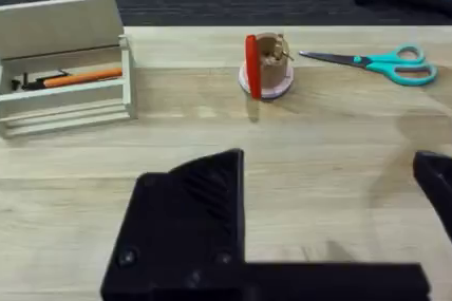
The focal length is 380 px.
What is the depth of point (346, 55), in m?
0.614
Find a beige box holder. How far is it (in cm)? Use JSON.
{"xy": [50, 36], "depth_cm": 53.6}
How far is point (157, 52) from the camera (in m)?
0.615
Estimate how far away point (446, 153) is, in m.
0.526
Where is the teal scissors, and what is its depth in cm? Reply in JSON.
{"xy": [388, 63], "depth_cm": 59.1}
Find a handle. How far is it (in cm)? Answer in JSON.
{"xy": [251, 41], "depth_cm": 45.5}
